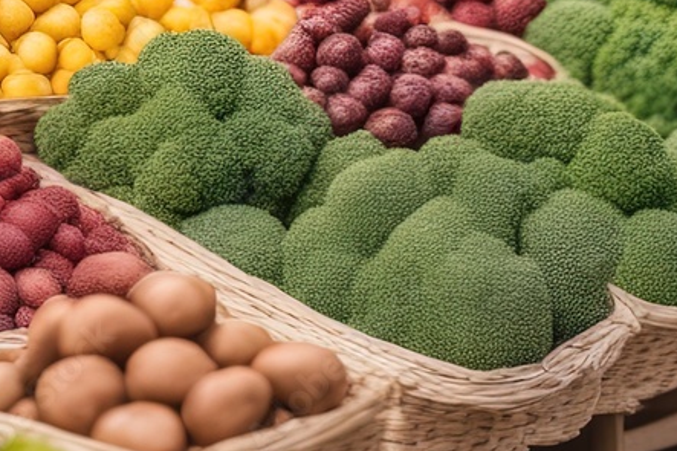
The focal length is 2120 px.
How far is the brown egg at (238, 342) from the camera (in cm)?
300.2
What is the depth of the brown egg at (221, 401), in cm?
285.9
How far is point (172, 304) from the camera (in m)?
2.965
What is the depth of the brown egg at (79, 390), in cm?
285.2
